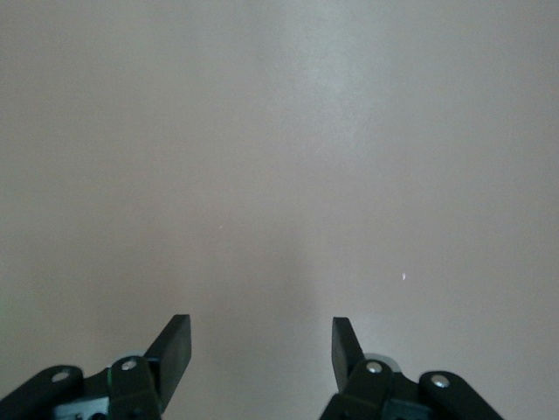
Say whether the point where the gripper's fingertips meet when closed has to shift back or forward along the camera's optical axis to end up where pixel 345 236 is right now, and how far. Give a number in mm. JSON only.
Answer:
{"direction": "forward", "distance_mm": 265}

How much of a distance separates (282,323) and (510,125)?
0.37 m

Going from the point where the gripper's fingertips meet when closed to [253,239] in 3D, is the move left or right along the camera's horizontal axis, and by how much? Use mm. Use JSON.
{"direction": "left", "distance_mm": 26}

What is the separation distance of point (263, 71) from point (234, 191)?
0.15m

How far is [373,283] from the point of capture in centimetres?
43.5

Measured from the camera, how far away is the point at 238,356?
457 mm

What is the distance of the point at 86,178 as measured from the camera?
0.44 metres

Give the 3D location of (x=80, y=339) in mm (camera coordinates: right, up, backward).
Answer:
(-281, -176, -469)

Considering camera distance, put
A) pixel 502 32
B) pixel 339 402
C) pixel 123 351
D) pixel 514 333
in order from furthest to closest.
pixel 123 351 > pixel 514 333 > pixel 502 32 > pixel 339 402

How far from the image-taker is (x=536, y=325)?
428mm

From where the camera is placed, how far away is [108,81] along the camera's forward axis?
427mm

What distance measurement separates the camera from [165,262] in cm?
44.9

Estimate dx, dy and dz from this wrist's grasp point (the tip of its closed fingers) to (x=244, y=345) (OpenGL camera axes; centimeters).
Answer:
(-4.1, -11.5, -29.0)

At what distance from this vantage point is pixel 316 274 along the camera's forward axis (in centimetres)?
43.8

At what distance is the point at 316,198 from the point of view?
42.7cm

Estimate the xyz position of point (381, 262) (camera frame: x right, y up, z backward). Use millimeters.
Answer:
(126, -62, -431)

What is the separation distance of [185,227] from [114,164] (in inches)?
4.85

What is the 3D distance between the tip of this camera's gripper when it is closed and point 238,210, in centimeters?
28.2

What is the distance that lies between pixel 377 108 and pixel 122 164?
33.0cm

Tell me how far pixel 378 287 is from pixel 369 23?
1.061 feet

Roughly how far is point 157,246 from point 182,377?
18.6 cm

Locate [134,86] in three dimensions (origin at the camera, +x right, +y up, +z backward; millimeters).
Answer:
(-187, 161, -426)

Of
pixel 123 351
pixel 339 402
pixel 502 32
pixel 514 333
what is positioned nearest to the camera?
pixel 339 402

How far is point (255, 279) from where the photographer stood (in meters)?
0.44

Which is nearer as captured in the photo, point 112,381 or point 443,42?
point 112,381

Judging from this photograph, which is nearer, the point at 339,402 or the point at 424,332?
the point at 339,402

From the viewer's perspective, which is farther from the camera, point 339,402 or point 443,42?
point 443,42
